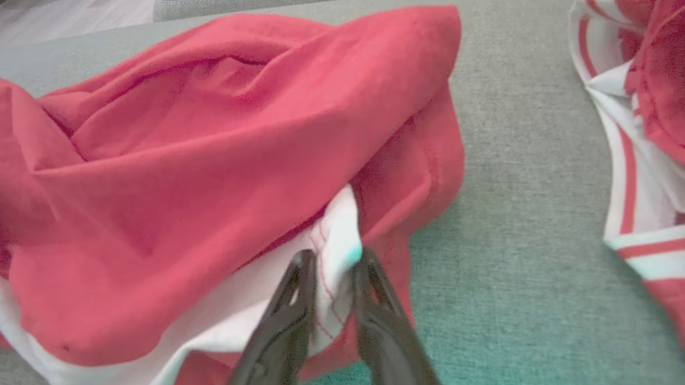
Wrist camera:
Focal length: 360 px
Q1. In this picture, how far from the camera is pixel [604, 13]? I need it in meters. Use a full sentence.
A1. The camera sees pixel [604, 13] at a depth of 0.152 m.

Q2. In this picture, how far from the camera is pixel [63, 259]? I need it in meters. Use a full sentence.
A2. The camera sees pixel [63, 259] at a depth of 0.117 m.

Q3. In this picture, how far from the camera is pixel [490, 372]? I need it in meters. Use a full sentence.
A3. The camera sees pixel [490, 372] at a depth of 0.106 m.

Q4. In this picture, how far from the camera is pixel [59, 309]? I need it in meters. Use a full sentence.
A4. The camera sees pixel [59, 309] at a depth of 0.104 m.

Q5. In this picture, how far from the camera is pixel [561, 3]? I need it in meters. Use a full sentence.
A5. The camera sees pixel [561, 3] at a depth of 0.227 m.

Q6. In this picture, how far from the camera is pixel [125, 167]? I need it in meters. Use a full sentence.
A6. The camera sees pixel [125, 167] at a depth of 0.098 m.

